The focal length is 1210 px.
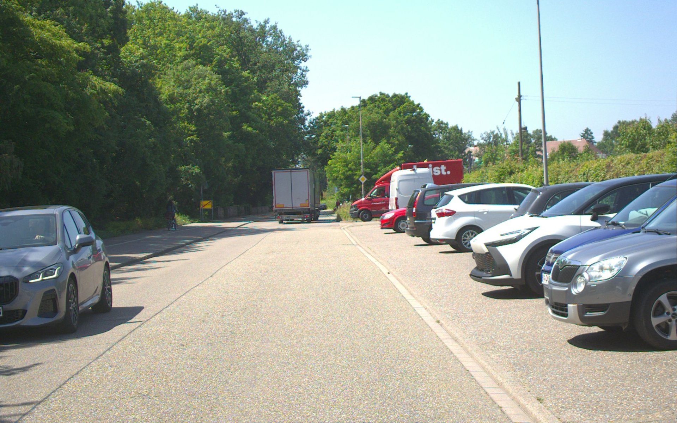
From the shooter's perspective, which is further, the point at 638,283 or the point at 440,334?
the point at 440,334

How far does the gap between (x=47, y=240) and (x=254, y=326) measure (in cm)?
319

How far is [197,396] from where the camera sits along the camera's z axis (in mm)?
9276

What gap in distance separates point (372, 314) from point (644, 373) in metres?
6.13

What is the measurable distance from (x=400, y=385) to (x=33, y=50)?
134 ft

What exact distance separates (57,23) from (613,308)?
37563 mm

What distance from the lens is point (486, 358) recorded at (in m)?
11.5

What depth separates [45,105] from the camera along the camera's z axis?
4329 cm

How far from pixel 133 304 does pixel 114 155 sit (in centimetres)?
4485

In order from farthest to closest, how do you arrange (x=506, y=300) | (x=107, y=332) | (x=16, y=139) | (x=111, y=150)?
1. (x=111, y=150)
2. (x=16, y=139)
3. (x=506, y=300)
4. (x=107, y=332)

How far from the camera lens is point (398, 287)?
19915 millimetres

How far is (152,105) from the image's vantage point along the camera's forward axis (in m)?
66.1

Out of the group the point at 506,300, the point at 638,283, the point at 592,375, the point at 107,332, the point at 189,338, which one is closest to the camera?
the point at 592,375

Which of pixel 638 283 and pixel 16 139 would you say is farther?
pixel 16 139

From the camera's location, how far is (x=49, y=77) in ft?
134

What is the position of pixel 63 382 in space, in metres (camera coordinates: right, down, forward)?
(-2.28, 1.46, 10.11)

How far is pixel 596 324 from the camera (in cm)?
1114

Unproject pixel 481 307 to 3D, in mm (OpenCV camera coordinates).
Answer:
(1922, 1319, 16012)

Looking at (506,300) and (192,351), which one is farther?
(506,300)

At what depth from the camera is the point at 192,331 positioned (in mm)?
13865

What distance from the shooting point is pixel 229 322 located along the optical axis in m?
14.7

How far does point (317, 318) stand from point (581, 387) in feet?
19.9

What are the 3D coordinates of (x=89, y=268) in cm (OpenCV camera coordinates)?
(-303, 74, 1485)
